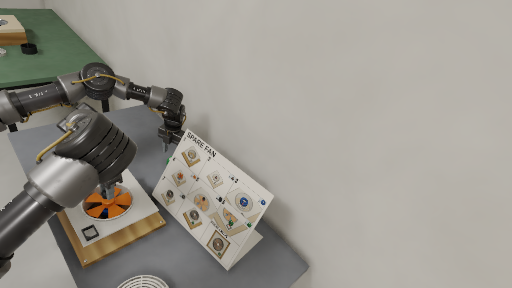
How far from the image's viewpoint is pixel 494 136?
537 mm

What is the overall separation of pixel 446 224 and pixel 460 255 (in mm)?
77

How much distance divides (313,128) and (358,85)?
0.616ft

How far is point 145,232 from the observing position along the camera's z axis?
95.7cm

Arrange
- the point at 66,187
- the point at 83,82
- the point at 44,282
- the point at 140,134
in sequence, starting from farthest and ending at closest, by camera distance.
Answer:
the point at 44,282
the point at 140,134
the point at 83,82
the point at 66,187

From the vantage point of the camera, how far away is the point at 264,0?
0.82 meters

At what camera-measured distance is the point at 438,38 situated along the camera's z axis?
55.4 cm

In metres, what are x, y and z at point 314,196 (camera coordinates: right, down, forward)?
(0.189, 0.169, 0.911)

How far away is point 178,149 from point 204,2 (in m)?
0.54

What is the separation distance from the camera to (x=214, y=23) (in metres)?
1.00

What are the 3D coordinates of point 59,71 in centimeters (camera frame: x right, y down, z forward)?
(-115.3, -42.5, 165.7)

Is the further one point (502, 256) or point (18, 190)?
point (18, 190)

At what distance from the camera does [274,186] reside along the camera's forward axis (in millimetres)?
1037

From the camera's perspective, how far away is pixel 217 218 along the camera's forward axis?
37.83 inches

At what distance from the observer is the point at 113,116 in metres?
1.44

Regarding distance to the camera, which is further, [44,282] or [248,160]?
[44,282]

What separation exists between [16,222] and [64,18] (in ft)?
7.95

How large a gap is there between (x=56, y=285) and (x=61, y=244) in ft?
2.88

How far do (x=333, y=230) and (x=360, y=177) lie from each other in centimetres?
22.6

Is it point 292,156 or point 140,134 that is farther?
point 140,134

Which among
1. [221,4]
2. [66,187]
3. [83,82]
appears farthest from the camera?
[221,4]

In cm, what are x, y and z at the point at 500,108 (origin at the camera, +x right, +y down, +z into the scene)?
(44.9, -6.5, 51.9)

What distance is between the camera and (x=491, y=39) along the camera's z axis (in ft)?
1.64
